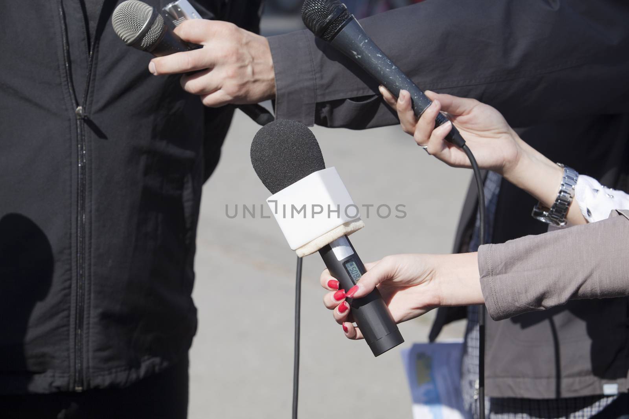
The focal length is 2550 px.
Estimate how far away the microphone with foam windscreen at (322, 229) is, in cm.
275.8
